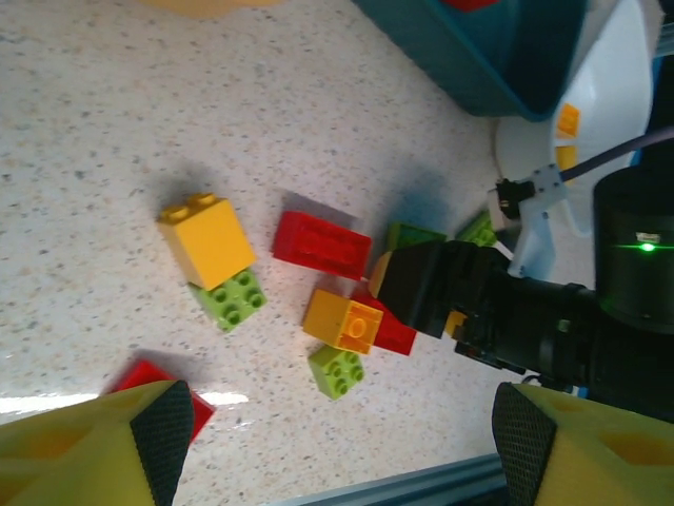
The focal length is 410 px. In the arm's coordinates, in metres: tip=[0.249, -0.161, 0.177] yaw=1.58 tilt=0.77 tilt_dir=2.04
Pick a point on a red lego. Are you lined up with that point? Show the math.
Red lego: pixel (308, 241)
Spot straight below the gripper: (140, 280)
Error right in the picture ~ 0.093 m
Error up in the picture ~ 0.015 m
Picture right, in the arm's axes = (cos(yaw), sin(yaw)) = (cos(1.58), sin(1.58)) = (-0.009, 1.000)
Picture up, in the arm's axes = (-sin(yaw), cos(yaw)) = (-1.000, -0.009)
Move = error right * picture right + error up * picture up = 0.093 * (-0.009, 1.000) + 0.015 * (-1.000, -0.009) = (-0.016, 0.093) m
Goal = tip + move = (0.249, -0.161) + (-0.016, 0.093) = (0.233, -0.068) m
Length of the move = sqrt((-0.016)**2 + 0.093**2) = 0.094 m
Lined up (within 0.02 m)? 0.094 >= 0.02, so no
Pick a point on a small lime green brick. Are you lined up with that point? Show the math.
Small lime green brick: pixel (338, 371)
Spot straight below the gripper: (140, 280)
Error right in the picture ~ 0.119 m
Error up in the picture ~ -0.080 m
Picture right, in the arm's axes = (cos(yaw), sin(yaw)) = (cos(1.58), sin(1.58)) = (-0.009, 1.000)
Picture up, in the arm's axes = (-sin(yaw), cos(yaw)) = (-1.000, -0.009)
Move = error right * picture right + error up * picture up = 0.119 * (-0.009, 1.000) + (-0.080) * (-1.000, -0.009) = (0.079, 0.120) m
Goal = tip + move = (0.249, -0.161) + (0.079, 0.120) = (0.328, -0.041) m
Length of the move = sqrt(0.079**2 + 0.120**2) = 0.144 m
Lined up (within 0.02 m)? 0.144 >= 0.02, so no
